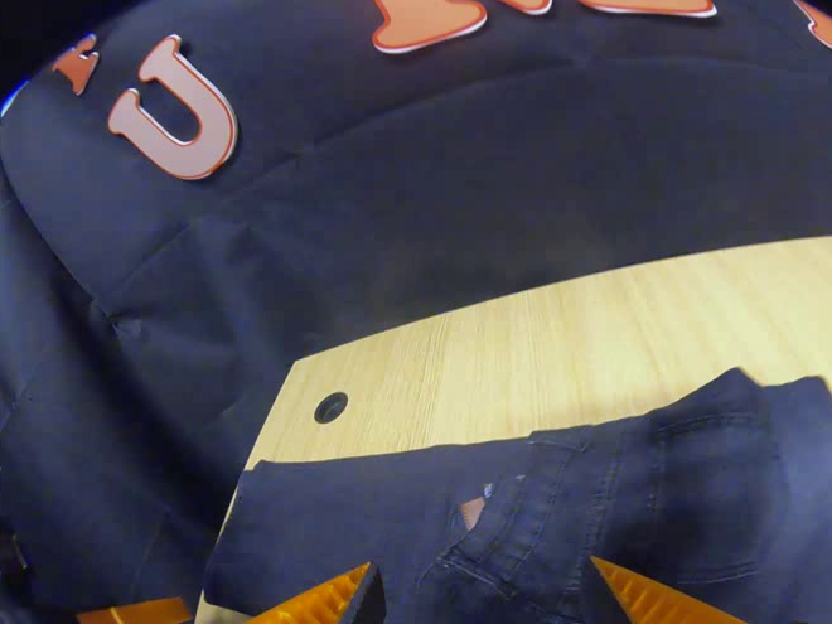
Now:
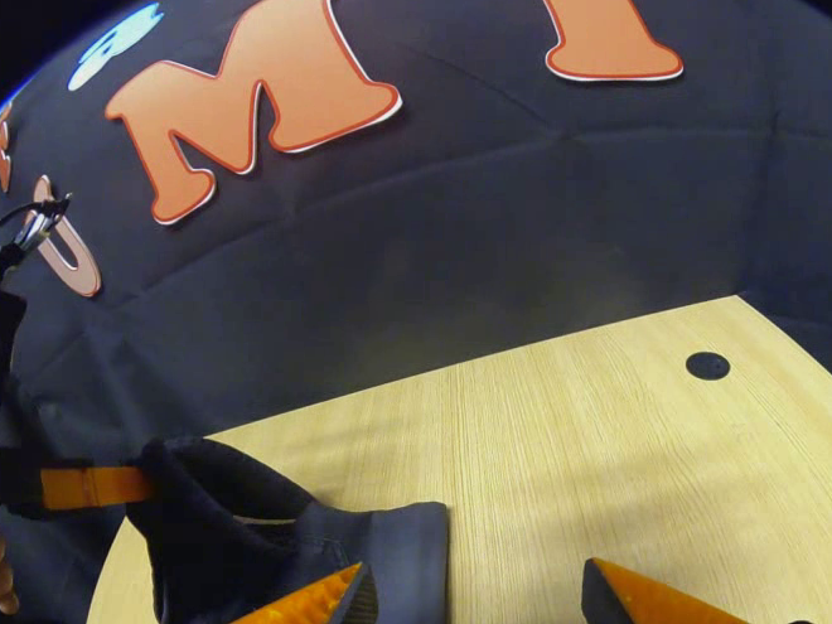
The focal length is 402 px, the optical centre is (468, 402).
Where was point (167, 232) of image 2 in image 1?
[386, 64]
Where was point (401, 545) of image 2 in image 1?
[800, 433]
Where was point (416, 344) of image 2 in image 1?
[691, 230]
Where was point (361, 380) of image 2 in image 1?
[614, 266]
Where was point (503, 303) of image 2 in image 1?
[777, 202]
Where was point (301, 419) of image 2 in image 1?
[538, 308]
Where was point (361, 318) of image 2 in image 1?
[643, 191]
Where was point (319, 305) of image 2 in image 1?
[598, 169]
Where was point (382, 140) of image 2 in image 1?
[699, 25]
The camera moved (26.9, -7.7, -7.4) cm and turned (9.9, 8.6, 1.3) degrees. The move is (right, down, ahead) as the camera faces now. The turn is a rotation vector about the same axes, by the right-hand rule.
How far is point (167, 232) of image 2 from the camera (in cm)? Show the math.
Match in image 1: (386, 64)
Lens distortion: too large to triangulate
Depth by eye ≈ 37.4 cm
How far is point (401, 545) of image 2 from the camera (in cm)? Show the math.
Match in image 1: (800, 433)
Lens distortion: too large to triangulate
Depth by eye ≈ 32.6 cm
